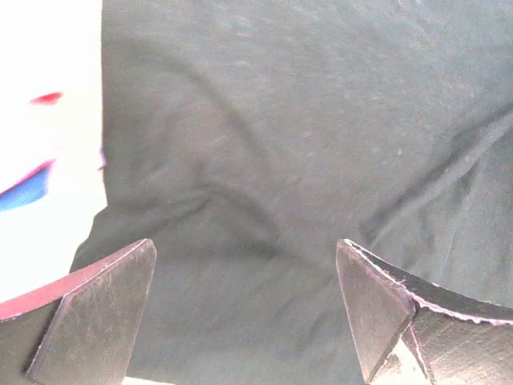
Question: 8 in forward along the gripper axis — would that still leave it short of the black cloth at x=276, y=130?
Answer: no

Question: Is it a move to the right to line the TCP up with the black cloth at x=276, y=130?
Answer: yes

